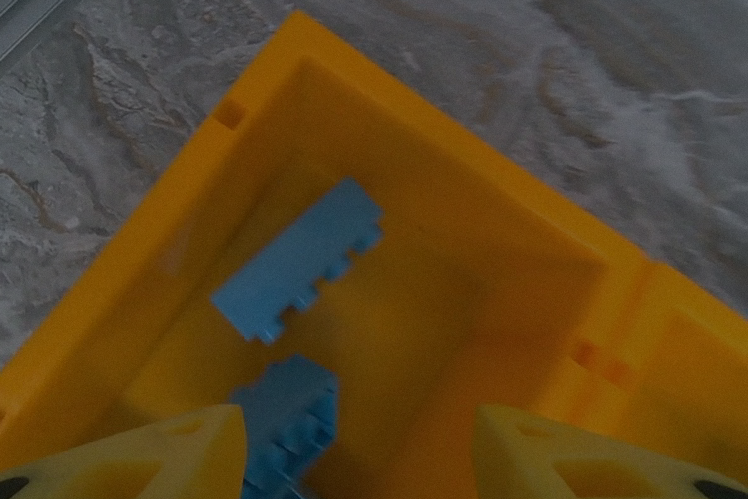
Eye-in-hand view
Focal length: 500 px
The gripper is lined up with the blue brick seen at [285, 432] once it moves 21 mm left and 40 mm down.
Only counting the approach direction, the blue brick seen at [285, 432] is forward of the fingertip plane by 38 mm.
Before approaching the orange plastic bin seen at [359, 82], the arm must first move 0 mm right and 54 mm up.
